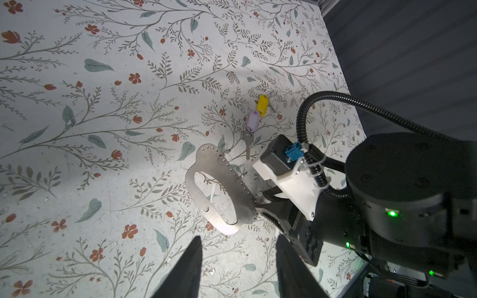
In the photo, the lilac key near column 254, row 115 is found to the right of the gripper.
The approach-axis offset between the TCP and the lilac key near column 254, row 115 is 26 centimeters.
